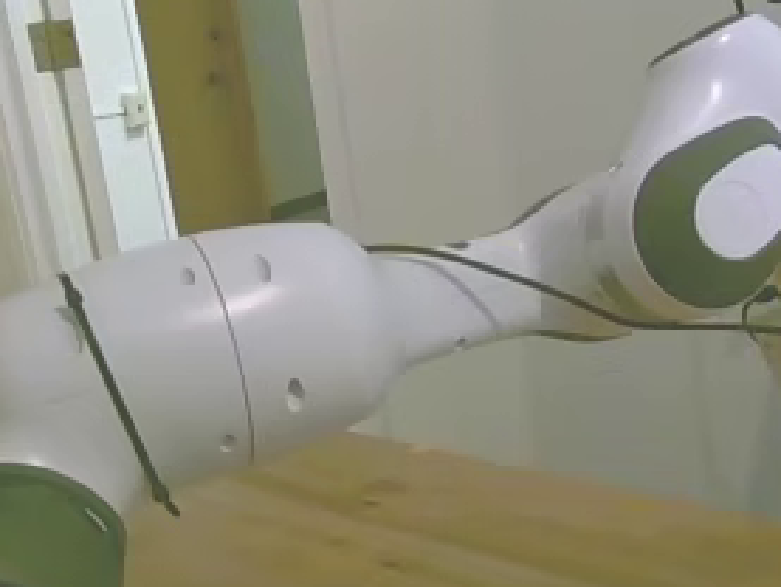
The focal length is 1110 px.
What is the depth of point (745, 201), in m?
0.55
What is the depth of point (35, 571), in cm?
38.9
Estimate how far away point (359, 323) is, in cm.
48.5
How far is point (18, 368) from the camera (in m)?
0.44
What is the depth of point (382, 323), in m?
0.50
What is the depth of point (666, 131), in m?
0.57
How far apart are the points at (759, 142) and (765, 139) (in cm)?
0.4
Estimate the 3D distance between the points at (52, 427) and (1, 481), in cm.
3.4
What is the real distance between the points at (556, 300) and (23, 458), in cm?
32.1
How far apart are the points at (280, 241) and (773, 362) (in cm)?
37.3
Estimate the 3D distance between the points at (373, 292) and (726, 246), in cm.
18.0
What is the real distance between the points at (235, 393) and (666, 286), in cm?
22.6
